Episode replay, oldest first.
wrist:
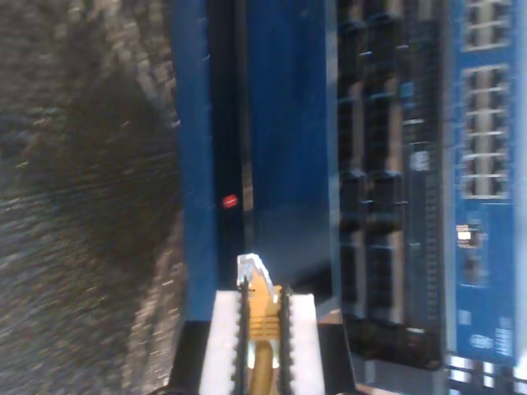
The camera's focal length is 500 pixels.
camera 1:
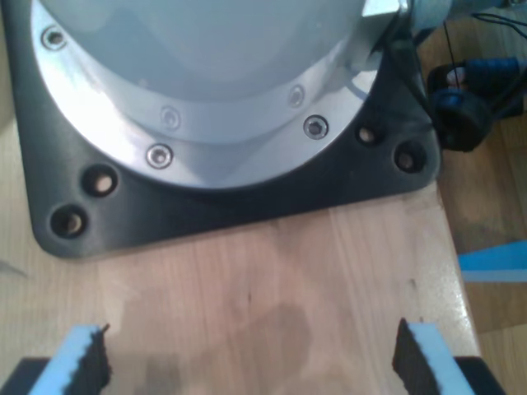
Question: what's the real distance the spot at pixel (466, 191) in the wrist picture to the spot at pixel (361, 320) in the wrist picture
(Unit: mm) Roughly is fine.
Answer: 128 mm

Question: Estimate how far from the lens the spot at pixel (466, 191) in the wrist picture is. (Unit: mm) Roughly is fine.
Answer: 352 mm

